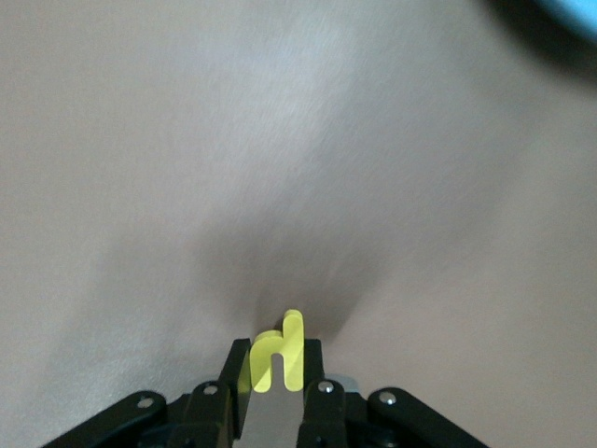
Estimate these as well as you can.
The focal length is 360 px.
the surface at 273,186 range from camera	171mm
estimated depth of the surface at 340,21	170mm
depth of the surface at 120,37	161mm
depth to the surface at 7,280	161mm
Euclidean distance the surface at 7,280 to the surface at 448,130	218mm
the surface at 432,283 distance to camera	182mm
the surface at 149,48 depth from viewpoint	162mm
